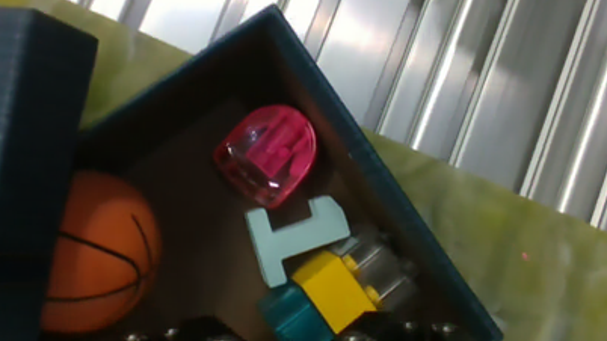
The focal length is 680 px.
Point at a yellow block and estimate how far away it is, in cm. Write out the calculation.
Pixel: (322, 276)
Endpoints: (315, 306), (353, 276)
Size in the image = sqrt((353 - 315)^2 + (306 - 276)^2) = 48 px
Physical size ≈ 1.9 cm
Depth = focal length * physical size / size in the image = 680 * 1.9 / 48 = 26.9 cm
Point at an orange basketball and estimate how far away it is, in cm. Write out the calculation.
Pixel: (107, 245)
Endpoints: (88, 330), (125, 183)
Size in the image = sqrt((125 - 88)^2 + (330 - 183)^2) = 152 px
Physical size ≈ 5.3 cm
Depth = focal length * physical size / size in the image = 680 * 5.3 / 152 = 23.7 cm
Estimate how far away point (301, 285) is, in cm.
27.9
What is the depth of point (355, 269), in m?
0.281
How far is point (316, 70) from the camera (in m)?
0.246
